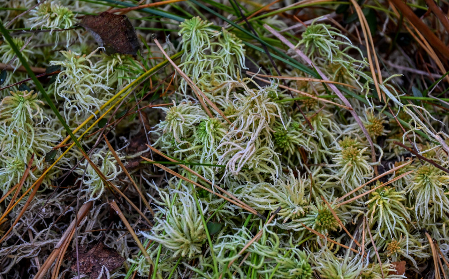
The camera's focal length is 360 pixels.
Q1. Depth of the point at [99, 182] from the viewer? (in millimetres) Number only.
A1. 131

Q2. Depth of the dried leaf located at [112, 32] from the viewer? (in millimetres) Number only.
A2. 141

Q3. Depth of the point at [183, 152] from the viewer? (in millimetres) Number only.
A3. 134

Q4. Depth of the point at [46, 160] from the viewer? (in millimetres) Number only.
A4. 133

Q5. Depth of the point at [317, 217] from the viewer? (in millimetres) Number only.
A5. 123

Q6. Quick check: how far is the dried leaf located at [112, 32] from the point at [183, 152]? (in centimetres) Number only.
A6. 6

